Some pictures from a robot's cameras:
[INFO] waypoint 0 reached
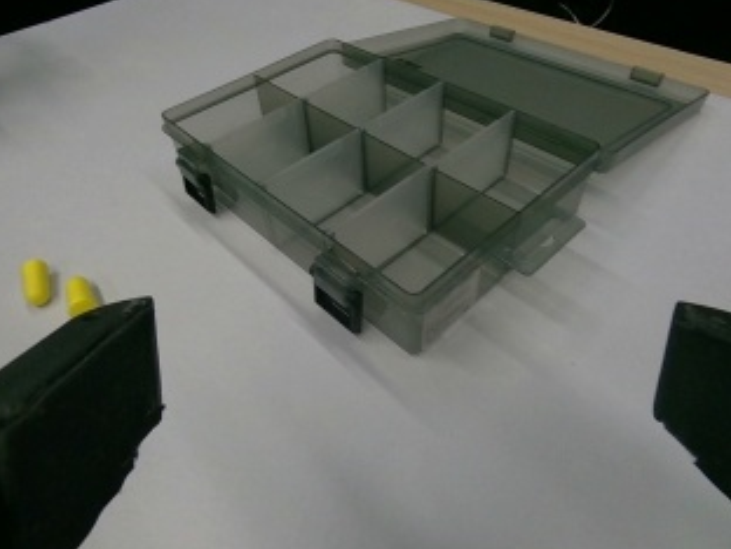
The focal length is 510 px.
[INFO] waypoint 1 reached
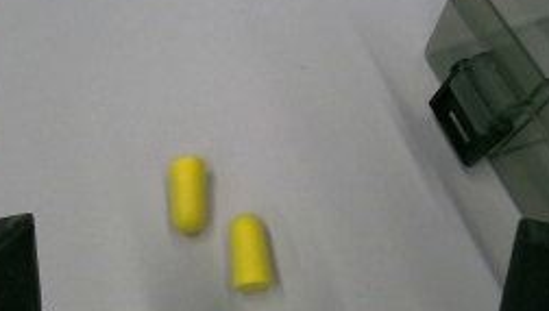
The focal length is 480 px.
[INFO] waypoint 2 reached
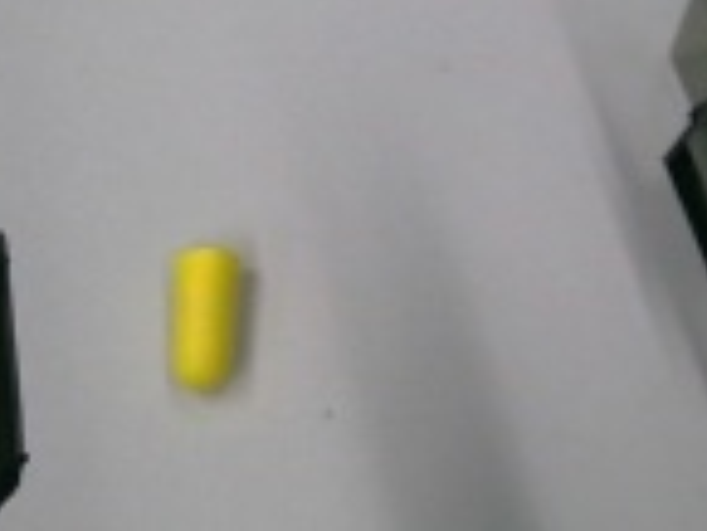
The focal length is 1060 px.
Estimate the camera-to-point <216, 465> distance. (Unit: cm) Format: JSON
{"answer_cm": 19.4}
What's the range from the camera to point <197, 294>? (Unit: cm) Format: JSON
{"answer_cm": 19.2}
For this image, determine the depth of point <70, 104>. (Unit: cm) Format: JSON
{"answer_cm": 21.9}
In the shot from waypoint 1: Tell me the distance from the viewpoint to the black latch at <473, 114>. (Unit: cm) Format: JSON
{"answer_cm": 15.5}
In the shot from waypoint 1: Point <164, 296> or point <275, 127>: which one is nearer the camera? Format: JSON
{"answer": "point <164, 296>"}
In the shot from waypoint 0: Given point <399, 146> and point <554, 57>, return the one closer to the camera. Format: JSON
{"answer": "point <399, 146>"}
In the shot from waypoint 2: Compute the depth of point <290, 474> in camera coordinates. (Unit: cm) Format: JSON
{"answer_cm": 19.2}
